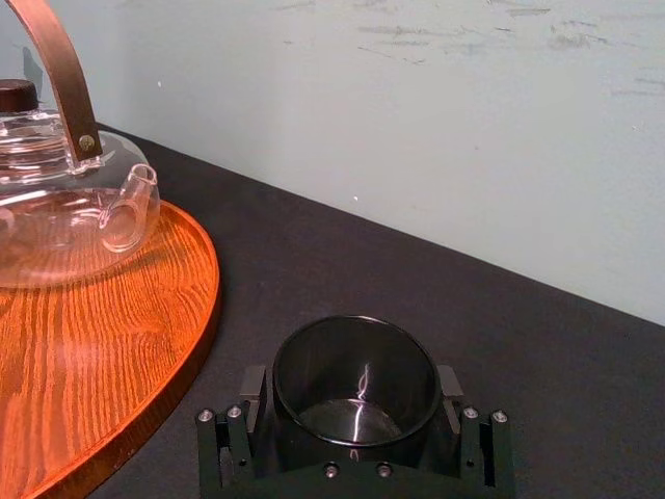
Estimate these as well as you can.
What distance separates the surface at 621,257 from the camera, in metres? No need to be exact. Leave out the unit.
0.29
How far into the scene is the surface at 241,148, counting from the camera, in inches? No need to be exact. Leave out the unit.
18
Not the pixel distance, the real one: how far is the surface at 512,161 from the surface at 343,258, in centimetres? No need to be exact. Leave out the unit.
15
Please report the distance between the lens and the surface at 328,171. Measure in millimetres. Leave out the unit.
407
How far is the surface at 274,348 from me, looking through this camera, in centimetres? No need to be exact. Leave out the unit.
25
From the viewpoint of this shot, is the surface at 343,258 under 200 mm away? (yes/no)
No
